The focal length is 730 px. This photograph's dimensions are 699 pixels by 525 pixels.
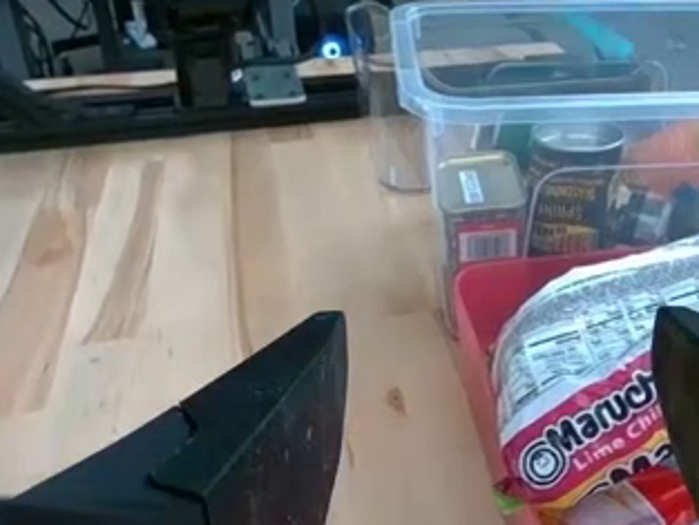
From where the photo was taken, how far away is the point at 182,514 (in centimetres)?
5.9

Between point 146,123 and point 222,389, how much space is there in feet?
2.033

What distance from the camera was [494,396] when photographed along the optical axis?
0.275 metres

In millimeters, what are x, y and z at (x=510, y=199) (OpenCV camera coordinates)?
(77, -30, 341)

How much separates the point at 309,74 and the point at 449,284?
0.431 m

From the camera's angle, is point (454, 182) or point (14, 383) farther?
point (14, 383)

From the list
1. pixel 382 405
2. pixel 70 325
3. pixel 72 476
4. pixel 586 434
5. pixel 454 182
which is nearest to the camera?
pixel 72 476

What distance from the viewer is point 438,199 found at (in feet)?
1.149

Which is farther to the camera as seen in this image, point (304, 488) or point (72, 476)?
point (304, 488)

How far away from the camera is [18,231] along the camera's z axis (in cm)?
54.7

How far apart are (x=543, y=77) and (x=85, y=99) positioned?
43.9 centimetres

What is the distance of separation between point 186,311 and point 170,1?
0.275 metres

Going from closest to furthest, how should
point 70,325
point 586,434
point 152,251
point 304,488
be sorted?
point 304,488 → point 586,434 → point 70,325 → point 152,251

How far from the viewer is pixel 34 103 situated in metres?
0.659

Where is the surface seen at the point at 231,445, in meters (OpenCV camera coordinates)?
(-0.010, 0.016, 0.069)

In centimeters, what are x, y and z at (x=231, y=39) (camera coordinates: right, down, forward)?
(-10.0, -19.4, 64.1)

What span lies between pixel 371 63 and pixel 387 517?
364 mm

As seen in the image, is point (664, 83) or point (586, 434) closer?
point (586, 434)

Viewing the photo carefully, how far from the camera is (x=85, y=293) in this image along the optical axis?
477mm

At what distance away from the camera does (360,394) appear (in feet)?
1.255

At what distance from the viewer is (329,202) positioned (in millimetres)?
558

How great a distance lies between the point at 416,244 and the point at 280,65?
13.53 inches

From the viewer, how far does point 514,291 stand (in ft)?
1.151
